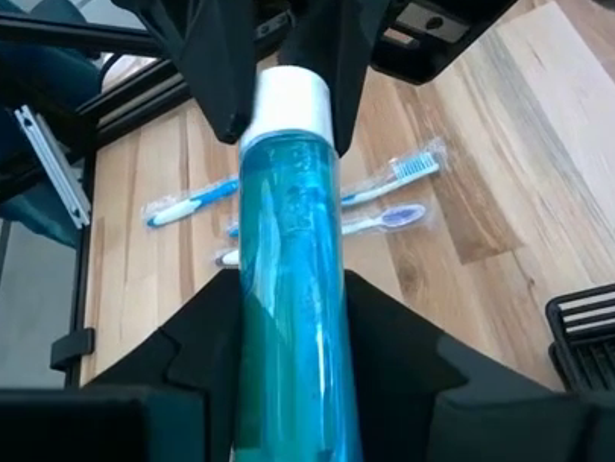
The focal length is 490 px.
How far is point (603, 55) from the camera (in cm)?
34.0
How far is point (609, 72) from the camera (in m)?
0.333
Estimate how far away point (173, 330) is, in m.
0.075
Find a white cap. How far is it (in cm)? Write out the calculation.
Position in the image: (290, 87)
Edge pixels: (254, 109), (328, 104)
Apparent span = sqrt((328 - 254)**2 + (109 - 104)**2) = 74 px
Actual span ~ 1.7 cm
Depth = focal length * actual span / apparent span = 490 * 1.7 / 74 = 11.3 cm
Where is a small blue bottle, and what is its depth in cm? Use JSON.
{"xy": [296, 433], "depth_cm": 7.5}
